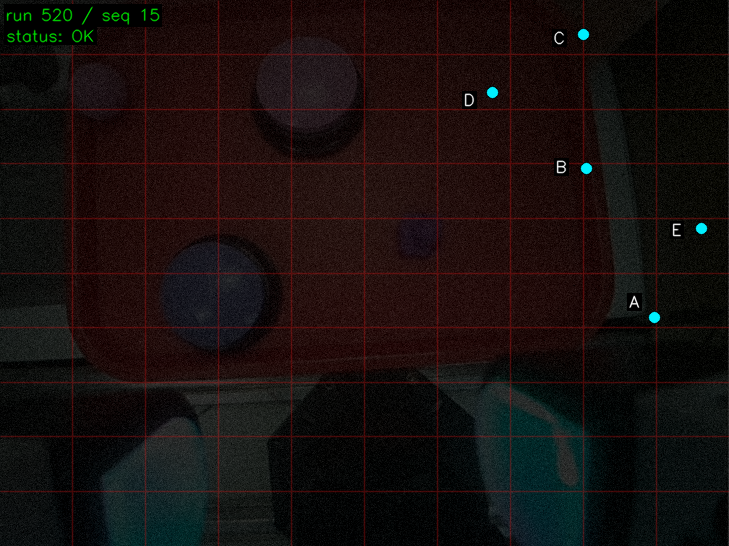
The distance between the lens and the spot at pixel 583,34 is 11.1 inches.
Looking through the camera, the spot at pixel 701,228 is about 9.5 inches away.
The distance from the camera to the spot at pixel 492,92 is 11.4 inches.
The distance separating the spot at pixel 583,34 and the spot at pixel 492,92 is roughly 3.6 inches.
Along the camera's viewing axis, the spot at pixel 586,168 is 11.0 inches out.
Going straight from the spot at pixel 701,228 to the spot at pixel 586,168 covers 3.6 inches.
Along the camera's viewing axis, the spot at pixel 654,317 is 11.1 inches out.
